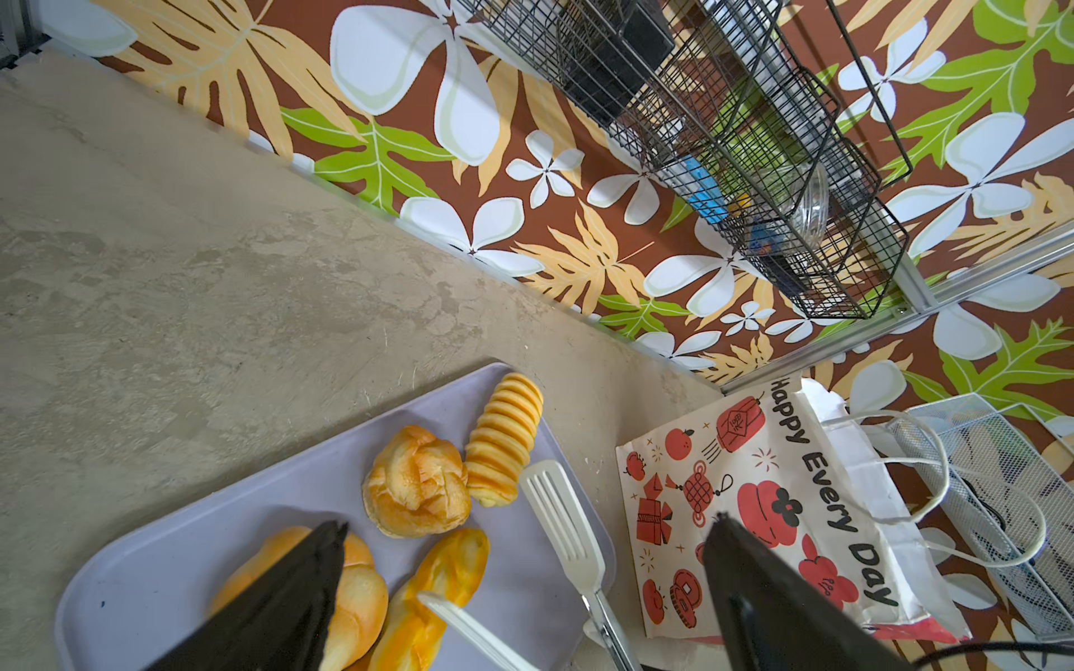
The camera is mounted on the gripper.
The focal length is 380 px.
<question>So to get the tray seen at <136, 599> to the ridged roll, are we moving it closer to the camera or farther from the camera?</question>
<answer>farther</answer>
<question>Looking at this image, is the tray seen at <136, 599> placed to the right or the left of the round bun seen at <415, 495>?</question>
<answer>left</answer>
<question>Is the ridged roll too wide for fingers limited to a 100mm opening?</question>
<answer>No</answer>
<question>Is the ridged roll sitting left or right of the tray seen at <136, 599> in the photo?</question>
<answer>right</answer>
<question>Looking from the tray seen at <136, 599> in the image, is the round bun up or down?</question>
<answer>up</answer>
<question>Given a maximum jaw aperture of 200mm, is the round bun narrow enough to be grasped between the jaws?</question>
<answer>Yes</answer>
<question>Looking at the picture, is the tray seen at <136, 599> down or up from the ridged roll? Just say which.</question>
<answer>down</answer>
